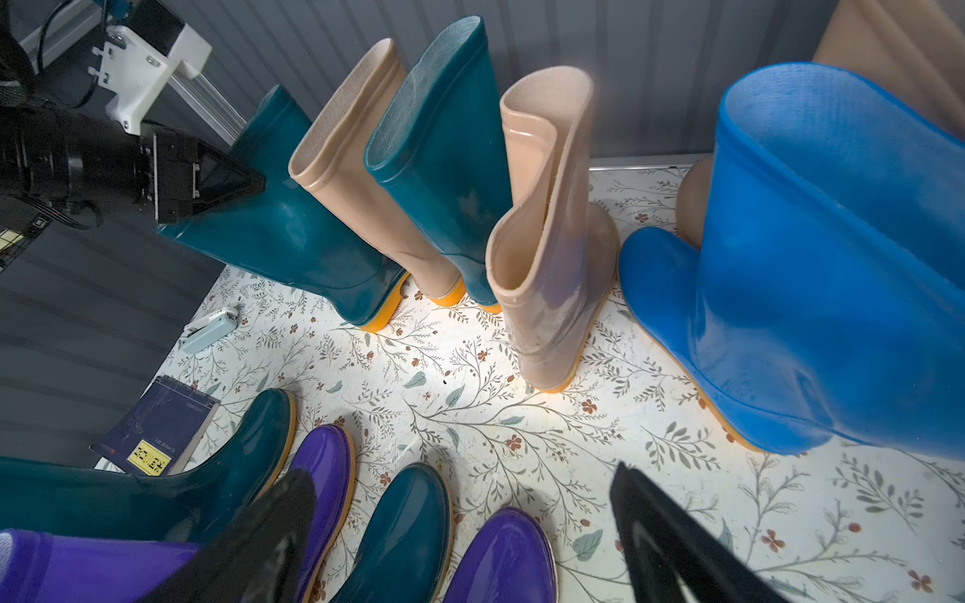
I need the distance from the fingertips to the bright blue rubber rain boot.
approximately 17.1 centimeters
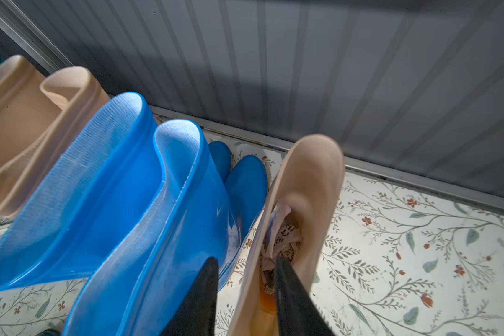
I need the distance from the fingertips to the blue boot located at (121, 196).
approximately 14.0 centimeters
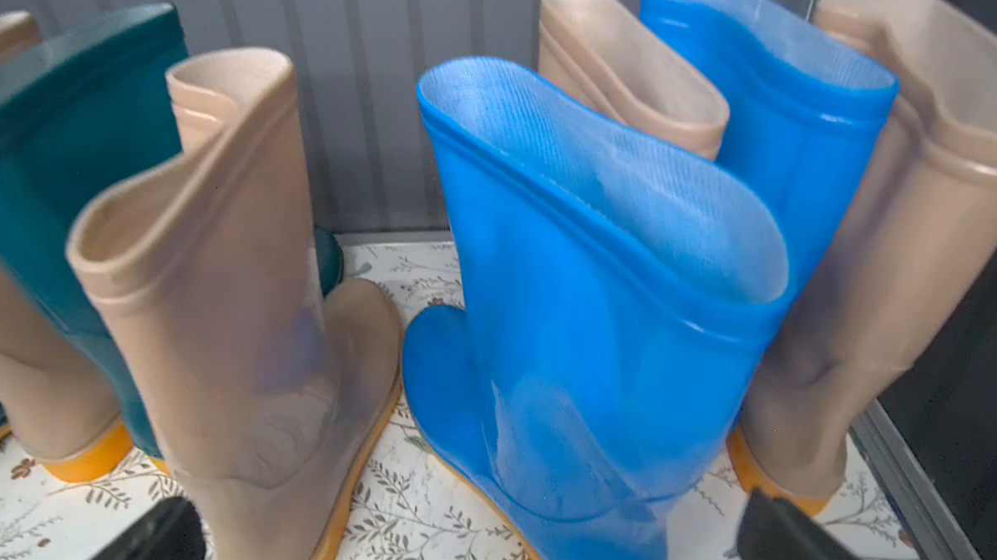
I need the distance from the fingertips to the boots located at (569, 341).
approximately 11.8 centimeters
